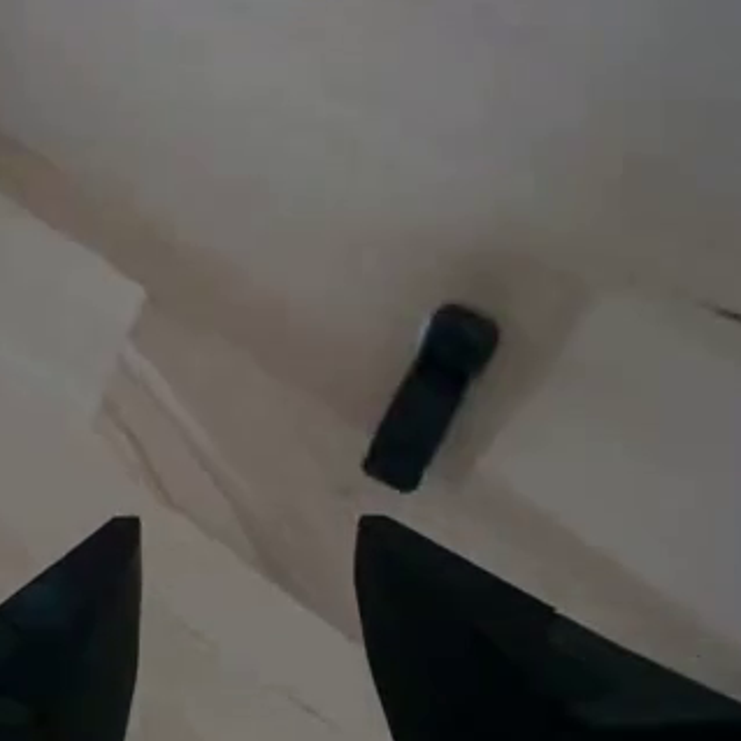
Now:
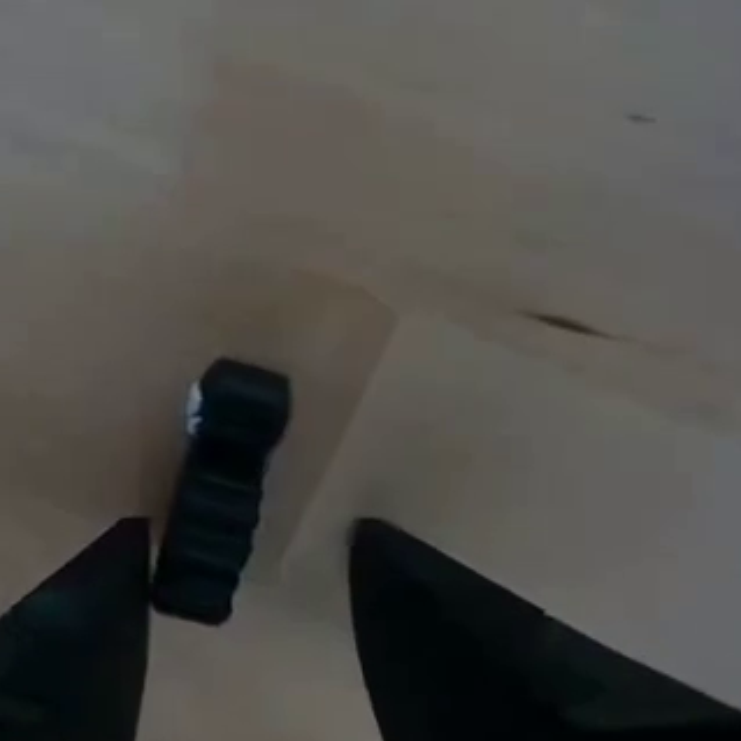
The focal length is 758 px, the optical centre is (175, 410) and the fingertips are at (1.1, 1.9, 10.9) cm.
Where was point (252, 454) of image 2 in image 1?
[458, 374]
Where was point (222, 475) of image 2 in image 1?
[435, 381]
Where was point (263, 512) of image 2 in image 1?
[457, 417]
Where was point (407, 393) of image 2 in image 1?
[594, 351]
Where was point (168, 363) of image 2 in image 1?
[414, 302]
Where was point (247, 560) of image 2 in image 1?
[437, 448]
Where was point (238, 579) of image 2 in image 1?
[428, 462]
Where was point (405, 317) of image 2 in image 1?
[601, 293]
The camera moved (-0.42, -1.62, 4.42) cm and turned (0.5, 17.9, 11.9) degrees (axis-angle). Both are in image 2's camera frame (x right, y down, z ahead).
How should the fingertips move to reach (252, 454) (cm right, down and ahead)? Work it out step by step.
Same point in image 1: (458, 374)
Lens distortion: small
Without the rotation = (458, 374) rotated by (-0.5, -17.9, -11.9) degrees = (199, 352)
Parallax in y = 352 - 454 = -102 px
Pixels from centre = 352 - 410 = -58 px
Depth = (focal length * move down - pixels from centre * move ahead) / parallax = (758 * (-1.62) - (-58) * 4.42) / (-102) = (-1227.96 - (-256.36)) / (-102) = -971.6 / (-102) = 9.5 cm
Right of the camera = (x - centre x) * depth / focal length = (252 - 175) * 9.5 / 758 = 1.0 cm
Down from the camera = (y - centre y) * depth / focal length = (454 - 410) * 9.5 / 758 = 0.6 cm
Offset = (right, down, depth) - fingertips = (1.0, 0.6, 9.5) - (1.1, 1.9, 10.9) = (-0.1, -1.3, -1.4) cm
Would the fingertips close on that exact spot? maybe
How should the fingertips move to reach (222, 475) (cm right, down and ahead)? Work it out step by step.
Same point in image 1: (435, 381)
Lens distortion: small
Without the rotation = (435, 381) rotated by (-0.5, -17.9, -11.9) degrees = (180, 363)
Parallax in y = 363 - 475 = -112 px
Pixels from centre = 363 - 410 = -47 px
Depth = (focal length * move down - pixels from centre * move ahead) / parallax = (758 * (-1.62) - (-47) * 4.42) / (-112) = (-1227.96 - (-207.74)) / (-112) = -1020.22 / (-112) = 9.1 cm
Right of the camera = (x - centre x) * depth / focal length = (222 - 175) * 9.1 / 758 = 0.6 cm
Down from the camera = (y - centre y) * depth / focal length = (475 - 410) * 9.1 / 758 = 0.8 cm
Offset = (right, down, depth) - fingertips = (0.6, 0.8, 9.1) - (1.1, 1.9, 10.9) = (-0.5, -1.1, -1.8) cm
Would the fingertips close on that exact spot? maybe
